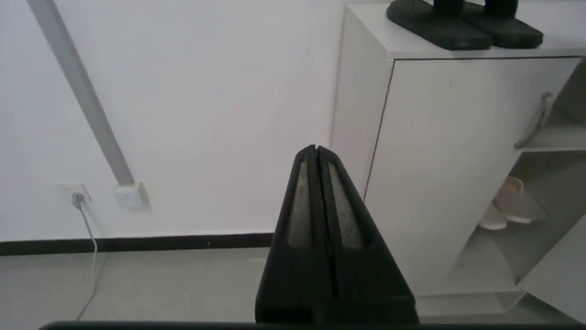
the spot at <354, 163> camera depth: 51.9 centimeters
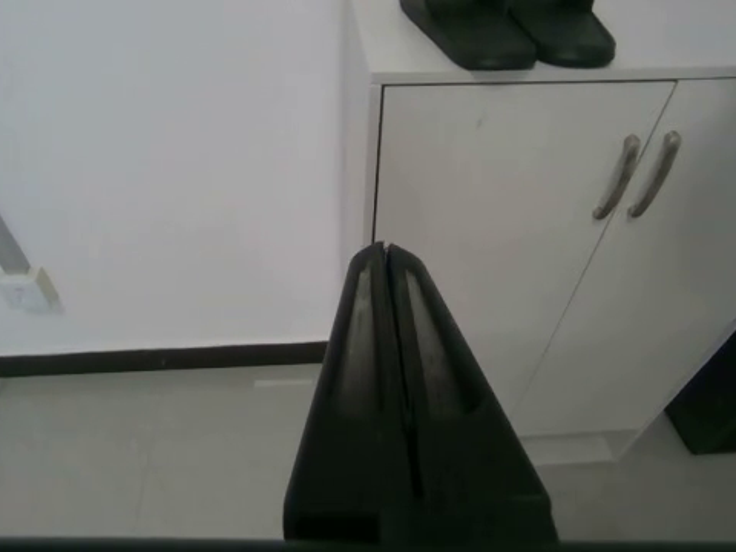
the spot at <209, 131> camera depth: 67.3 centimeters
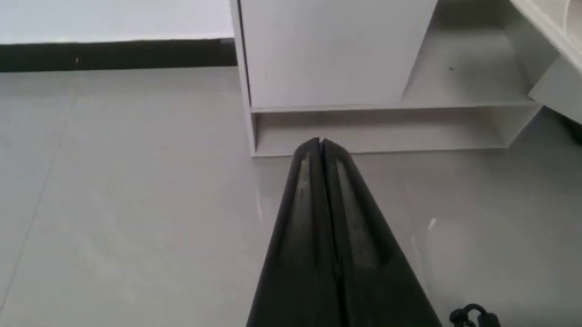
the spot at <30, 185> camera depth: 65.4 centimeters
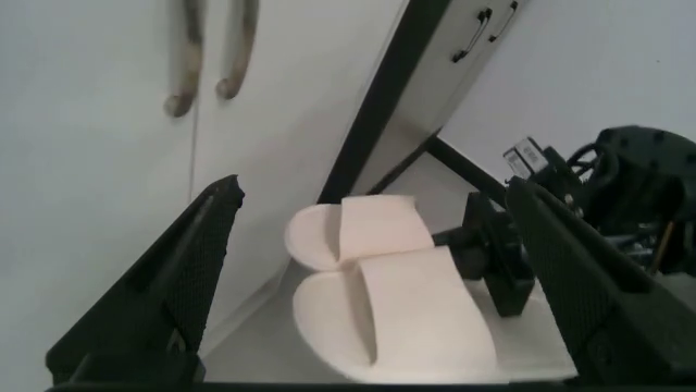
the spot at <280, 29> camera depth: 24.6 centimeters
